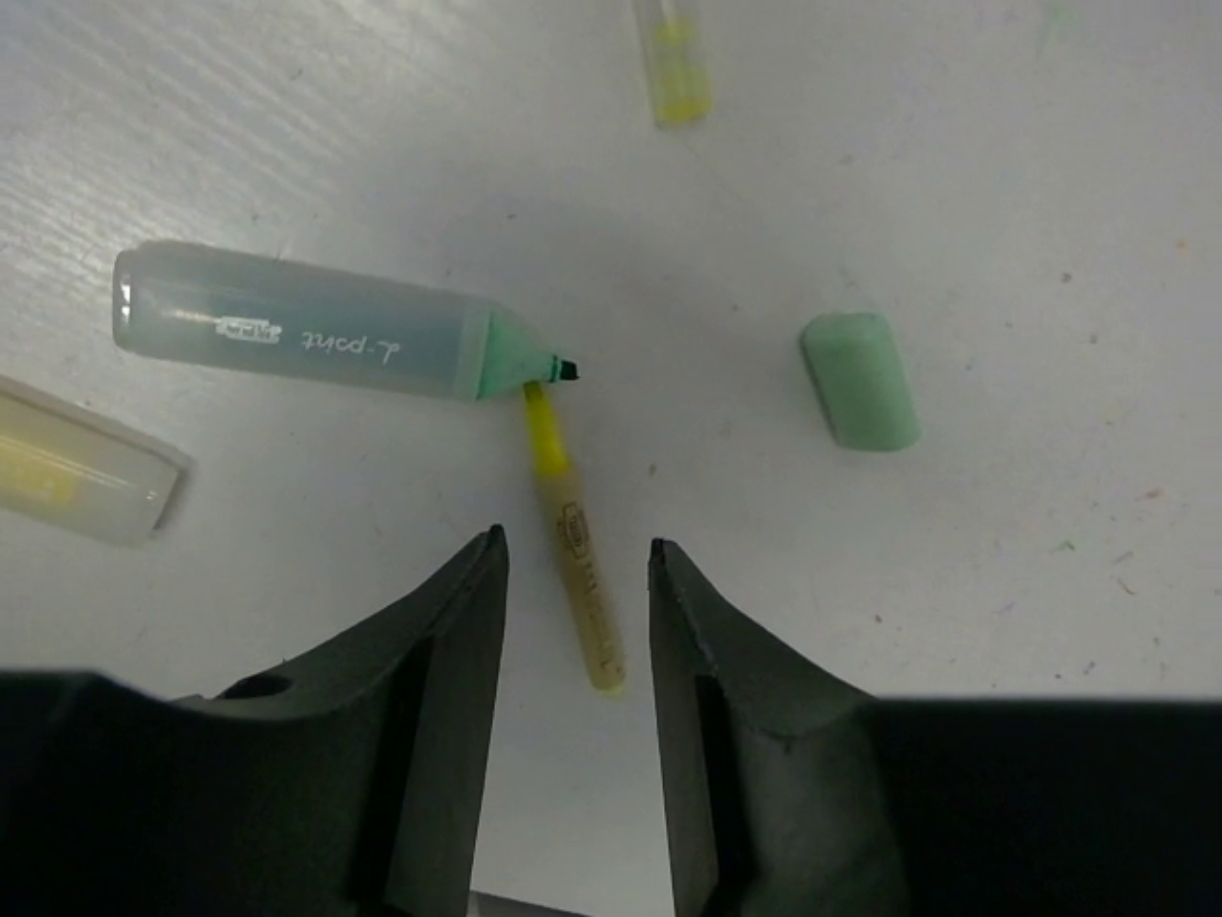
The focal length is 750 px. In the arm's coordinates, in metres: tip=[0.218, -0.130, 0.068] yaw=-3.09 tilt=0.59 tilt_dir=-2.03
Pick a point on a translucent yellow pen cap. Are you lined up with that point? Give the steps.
Translucent yellow pen cap: at (676, 75)
Going straight down, the gripper lands at: (519, 448)
Gap right in the image ≈ 0.041 m
Gap up in the image ≈ 0.092 m
Image right, in the arm's axes = (cos(yaw), sin(yaw)) = (cos(-3.09), sin(-3.09)) = (-0.999, -0.052)
Image up, in the arm's axes = (-sin(yaw), cos(yaw)) = (0.052, -0.999)
Move = gap right × image right + gap up × image up = 0.041 × (-0.999, -0.052) + 0.092 × (0.052, -0.999) = (-0.036, -0.094) m
Goal = tip + move = (0.218, -0.130) + (-0.036, -0.094) = (0.182, -0.224) m
Distance to move = √((-0.036)² + (-0.094)²) = 0.101 m
Lined up (within 0.02 m)? 0.101 ≥ 0.02, so no
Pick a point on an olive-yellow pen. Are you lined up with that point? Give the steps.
Olive-yellow pen: at (558, 478)
Going straight down, the gripper lands at: (519, 448)
Gap right in the image ≈ 0.011 m
Gap up in the image ≈ -0.010 m
Image right, in the arm's axes = (cos(yaw), sin(yaw)) = (cos(-3.09), sin(-3.09)) = (-0.999, -0.052)
Image up, in the arm's axes = (-sin(yaw), cos(yaw)) = (0.052, -0.999)
Move = gap right × image right + gap up × image up = 0.011 × (-0.999, -0.052) + (-0.010) × (0.052, -0.999) = (-0.012, 0.009) m
Goal = tip + move = (0.218, -0.130) + (-0.012, 0.009) = (0.206, -0.121) m
Distance to move = √((-0.012)² + 0.009²) = 0.015 m
Lined up (within 0.02 m)? 0.015 < 0.02, so yes
